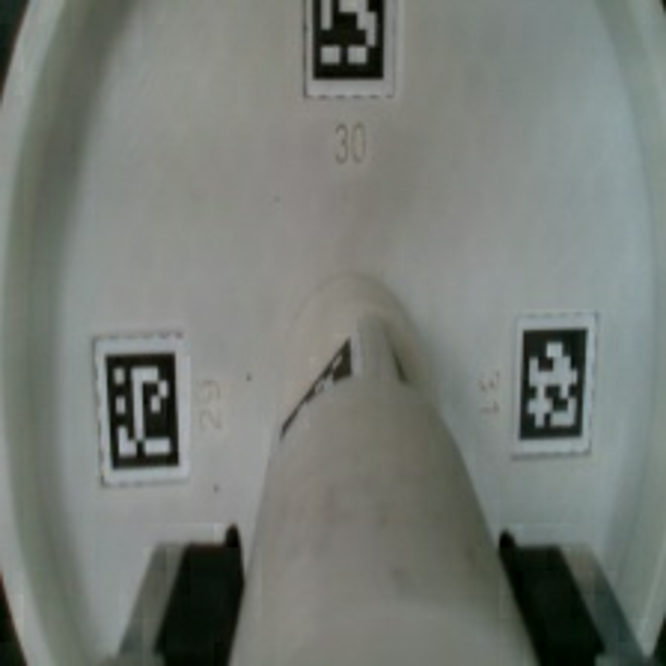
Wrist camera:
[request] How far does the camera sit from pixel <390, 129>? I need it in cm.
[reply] Approximately 14 centimeters.
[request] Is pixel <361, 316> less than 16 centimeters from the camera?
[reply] yes
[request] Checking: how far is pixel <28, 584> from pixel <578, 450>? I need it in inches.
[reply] About 7 inches.
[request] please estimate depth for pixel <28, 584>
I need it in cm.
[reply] About 15 centimeters from the camera.
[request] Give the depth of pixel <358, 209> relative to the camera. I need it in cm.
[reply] About 14 centimeters.
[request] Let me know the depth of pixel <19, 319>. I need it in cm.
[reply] Roughly 14 centimeters.
